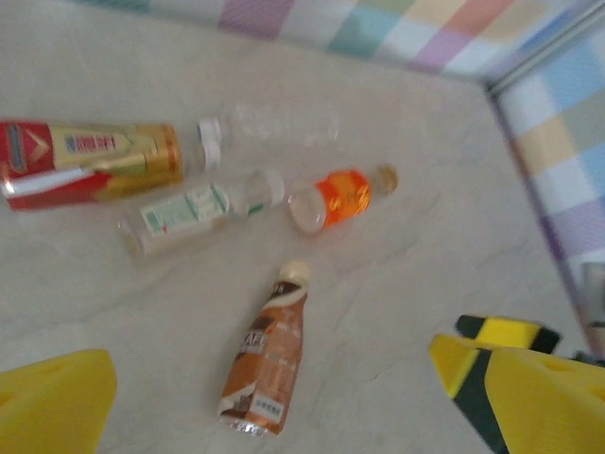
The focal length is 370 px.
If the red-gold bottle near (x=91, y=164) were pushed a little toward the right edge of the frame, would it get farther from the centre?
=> no
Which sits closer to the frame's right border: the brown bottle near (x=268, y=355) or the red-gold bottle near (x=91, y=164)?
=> the brown bottle
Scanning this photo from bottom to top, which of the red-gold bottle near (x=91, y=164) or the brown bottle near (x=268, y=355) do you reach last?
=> the red-gold bottle
